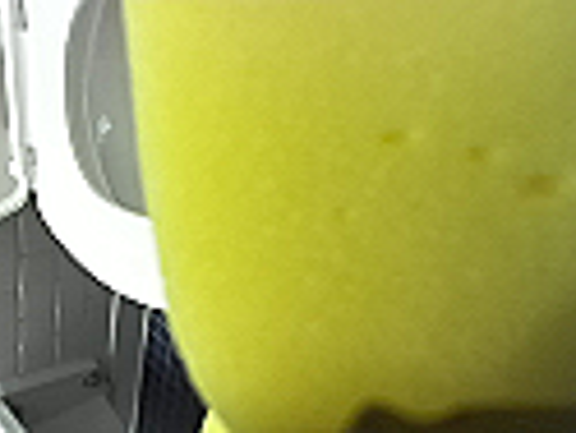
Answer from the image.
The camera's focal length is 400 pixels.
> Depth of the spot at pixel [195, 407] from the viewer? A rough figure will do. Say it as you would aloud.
forty-two inches
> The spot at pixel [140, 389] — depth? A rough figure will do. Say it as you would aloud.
forty-eight inches
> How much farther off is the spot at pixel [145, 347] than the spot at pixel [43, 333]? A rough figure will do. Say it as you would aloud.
eleven inches
